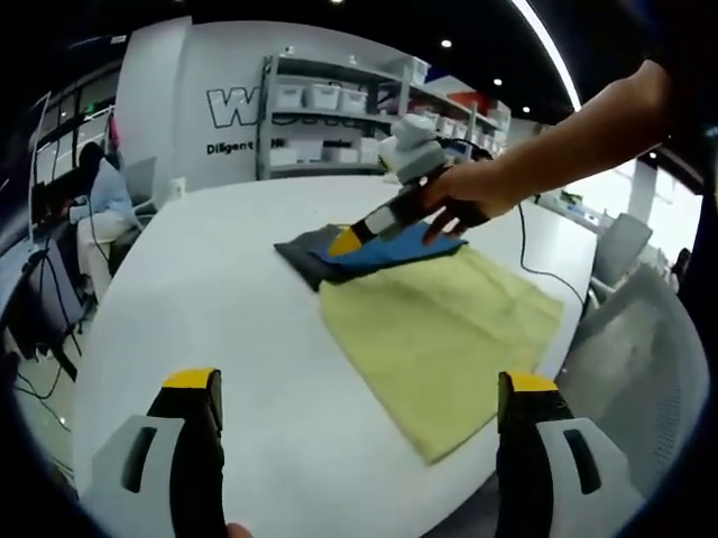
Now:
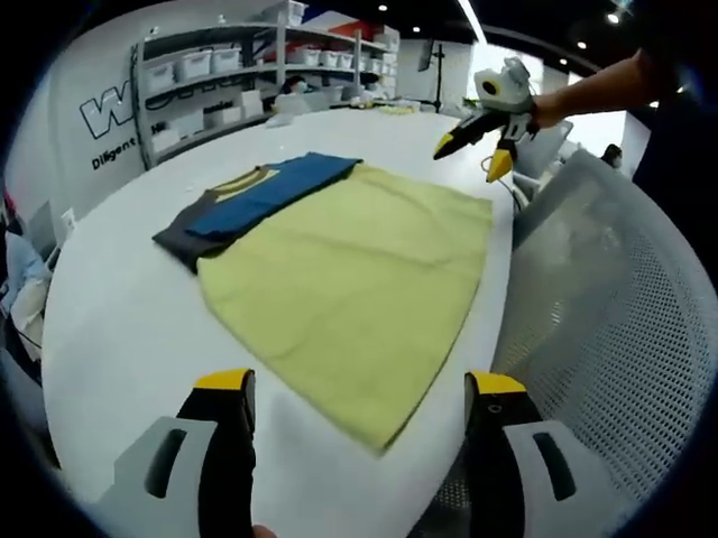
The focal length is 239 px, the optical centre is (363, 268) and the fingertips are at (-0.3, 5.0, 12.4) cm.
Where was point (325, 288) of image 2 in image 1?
[423, 338]
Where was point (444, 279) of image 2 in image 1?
[509, 357]
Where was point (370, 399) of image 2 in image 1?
[433, 424]
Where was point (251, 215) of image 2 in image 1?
[372, 262]
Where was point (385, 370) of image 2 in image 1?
[451, 408]
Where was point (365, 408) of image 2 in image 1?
[429, 429]
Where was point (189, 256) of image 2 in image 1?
[311, 275]
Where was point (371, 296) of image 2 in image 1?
[454, 354]
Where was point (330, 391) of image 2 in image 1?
[406, 409]
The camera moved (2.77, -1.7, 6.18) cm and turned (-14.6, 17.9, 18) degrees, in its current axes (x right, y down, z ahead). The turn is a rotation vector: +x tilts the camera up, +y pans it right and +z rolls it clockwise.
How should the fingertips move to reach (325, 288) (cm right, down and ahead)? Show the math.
Same point in image 1: (423, 338)
Lens distortion: too large to triangulate
Estimated depth: about 20.1 cm
Right of the camera = (x - centre x) * depth / focal length = (325 - 363) * 20.1 / 239 = -3.2 cm
Down from the camera = (y - centre y) * depth / focal length = (288 - 268) * 20.1 / 239 = 1.7 cm
Offset = (right, down, depth) - fingertips = (-3.2, 1.7, 20.1) - (-0.3, 5.0, 12.4) = (-2.9, -3.3, 7.7) cm
If I closed now, would that point be between the fingertips? no
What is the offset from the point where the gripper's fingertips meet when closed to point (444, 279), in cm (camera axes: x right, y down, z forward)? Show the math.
Same point in image 1: (509, 357)
Lens distortion: too large to triangulate
Estimated depth: about 21.4 cm
Right of the camera: about 7.6 cm
Down from the camera: about 1.1 cm
Offset = (right, down, depth) - fingertips = (7.6, 1.1, 21.4) - (-0.3, 5.0, 12.4) = (7.9, -3.9, 9.0) cm
If I closed now, would that point be between the fingertips? no
